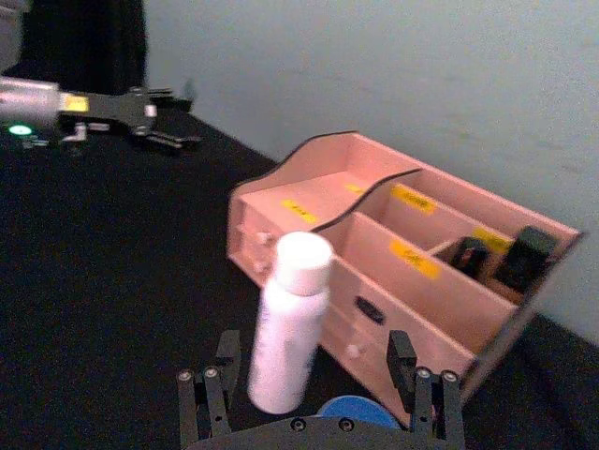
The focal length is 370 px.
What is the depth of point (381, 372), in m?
0.314
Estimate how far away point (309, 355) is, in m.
0.252
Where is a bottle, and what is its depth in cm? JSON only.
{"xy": [291, 323], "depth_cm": 22.7}
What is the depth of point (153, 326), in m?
0.336
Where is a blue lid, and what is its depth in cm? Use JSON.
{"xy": [351, 409], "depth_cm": 23.7}
